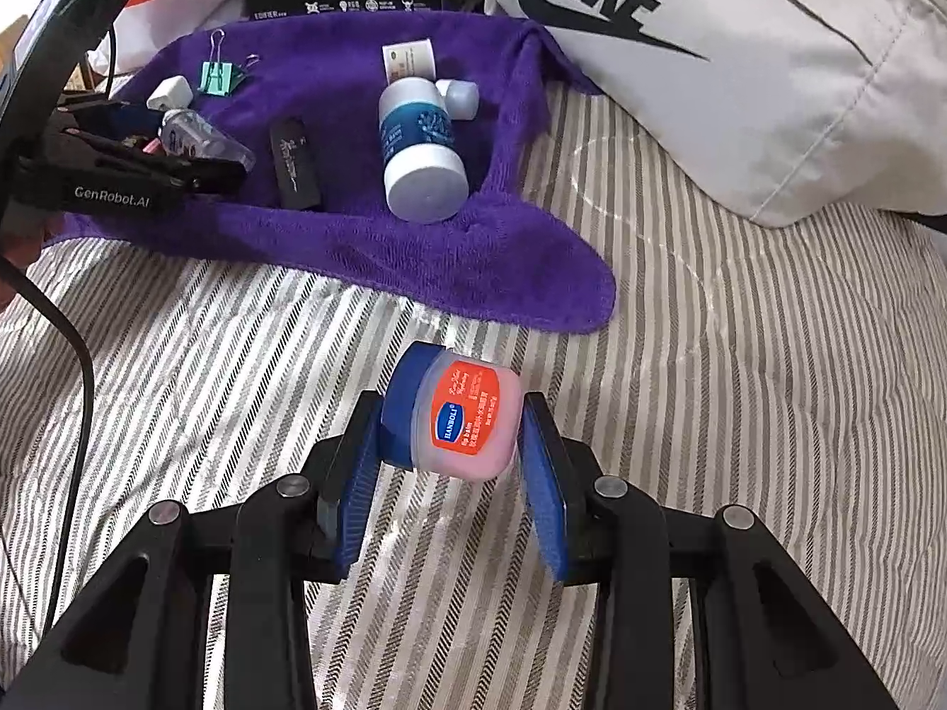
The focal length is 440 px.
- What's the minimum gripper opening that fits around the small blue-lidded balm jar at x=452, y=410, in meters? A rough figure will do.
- approximately 0.04 m
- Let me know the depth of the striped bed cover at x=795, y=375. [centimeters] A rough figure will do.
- approximately 15 cm
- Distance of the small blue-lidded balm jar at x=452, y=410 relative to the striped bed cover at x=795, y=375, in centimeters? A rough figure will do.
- approximately 16 cm
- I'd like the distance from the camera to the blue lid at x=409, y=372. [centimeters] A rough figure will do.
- approximately 11 cm
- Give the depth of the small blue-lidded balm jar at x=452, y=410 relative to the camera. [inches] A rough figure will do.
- approximately 4 in
